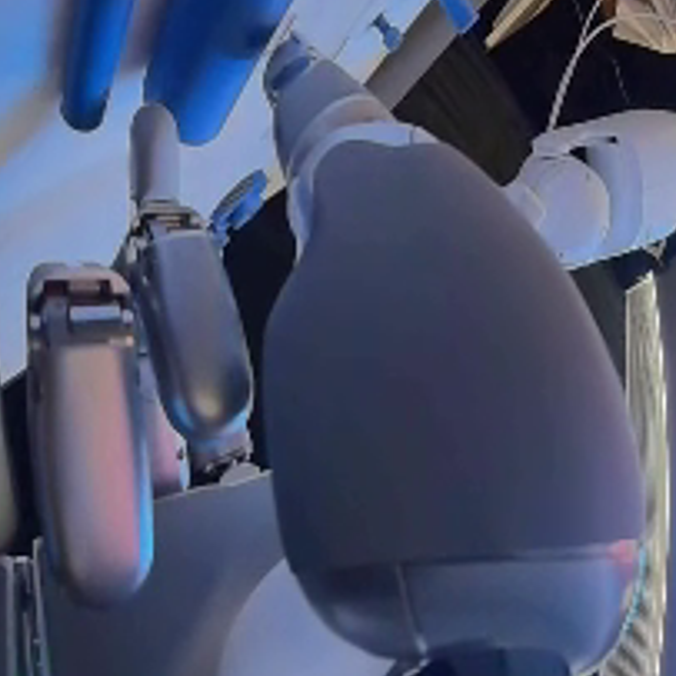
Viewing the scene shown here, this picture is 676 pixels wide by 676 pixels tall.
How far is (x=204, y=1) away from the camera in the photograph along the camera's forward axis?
99 mm

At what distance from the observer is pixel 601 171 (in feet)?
1.269

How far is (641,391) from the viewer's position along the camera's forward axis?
2.543 m

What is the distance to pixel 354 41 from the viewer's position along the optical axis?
10.08 inches

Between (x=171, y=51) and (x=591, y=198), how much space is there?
14.91 inches

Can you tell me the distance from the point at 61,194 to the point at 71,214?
21 mm

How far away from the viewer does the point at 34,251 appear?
0.172 metres

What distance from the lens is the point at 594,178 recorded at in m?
0.375

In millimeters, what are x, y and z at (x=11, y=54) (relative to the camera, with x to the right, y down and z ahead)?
(-80, -54, 81)

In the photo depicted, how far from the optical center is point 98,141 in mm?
146

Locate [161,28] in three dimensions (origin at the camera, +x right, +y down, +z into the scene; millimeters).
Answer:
(-54, -76, 116)

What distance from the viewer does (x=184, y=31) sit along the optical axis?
0.352 feet

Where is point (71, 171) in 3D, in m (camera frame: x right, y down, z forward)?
(-0.103, -0.049, 0.147)

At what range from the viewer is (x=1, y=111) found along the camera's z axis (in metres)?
0.093
